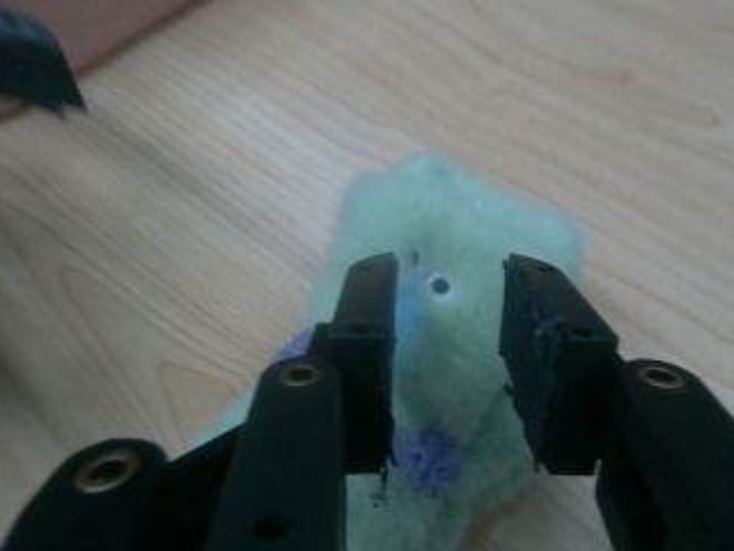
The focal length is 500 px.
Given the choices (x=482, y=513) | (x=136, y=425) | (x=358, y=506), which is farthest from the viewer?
(x=136, y=425)

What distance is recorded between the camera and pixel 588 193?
192mm

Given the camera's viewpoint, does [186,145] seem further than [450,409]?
Yes

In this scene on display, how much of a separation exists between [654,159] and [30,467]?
249mm

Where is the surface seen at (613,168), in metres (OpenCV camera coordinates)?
(0.101, -0.044, 0.197)

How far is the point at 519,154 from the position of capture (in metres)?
0.203

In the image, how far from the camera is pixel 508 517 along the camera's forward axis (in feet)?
0.460

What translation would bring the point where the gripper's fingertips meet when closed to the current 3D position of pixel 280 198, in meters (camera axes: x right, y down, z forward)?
(-0.050, -0.037, 0.089)

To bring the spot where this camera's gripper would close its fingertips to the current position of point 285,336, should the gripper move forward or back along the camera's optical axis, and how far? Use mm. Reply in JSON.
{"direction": "forward", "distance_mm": 61}

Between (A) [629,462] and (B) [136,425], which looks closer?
(A) [629,462]

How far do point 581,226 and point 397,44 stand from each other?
0.127 m

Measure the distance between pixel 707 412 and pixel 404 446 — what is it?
54 mm

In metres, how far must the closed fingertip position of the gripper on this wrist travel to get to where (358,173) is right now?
0.106

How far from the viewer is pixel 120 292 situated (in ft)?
0.607

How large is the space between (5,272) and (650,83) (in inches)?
10.94

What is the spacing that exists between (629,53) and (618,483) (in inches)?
9.10

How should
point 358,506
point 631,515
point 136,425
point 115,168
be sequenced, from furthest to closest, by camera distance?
point 115,168 → point 136,425 → point 358,506 → point 631,515

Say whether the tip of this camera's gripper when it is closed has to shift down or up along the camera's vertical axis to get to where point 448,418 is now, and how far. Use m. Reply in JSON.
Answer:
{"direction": "down", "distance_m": 0.022}

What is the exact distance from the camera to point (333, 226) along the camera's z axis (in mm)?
192

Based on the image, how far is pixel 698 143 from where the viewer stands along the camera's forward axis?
200mm

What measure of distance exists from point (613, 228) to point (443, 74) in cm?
10.5

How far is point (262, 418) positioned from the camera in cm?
6.0

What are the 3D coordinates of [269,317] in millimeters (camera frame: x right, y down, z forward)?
(-33, 15, 176)

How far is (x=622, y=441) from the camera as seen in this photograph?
64 mm

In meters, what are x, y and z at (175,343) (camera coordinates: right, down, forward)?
(-0.065, 0.023, 0.174)

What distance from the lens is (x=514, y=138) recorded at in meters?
0.207

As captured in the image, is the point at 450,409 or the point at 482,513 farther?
the point at 482,513
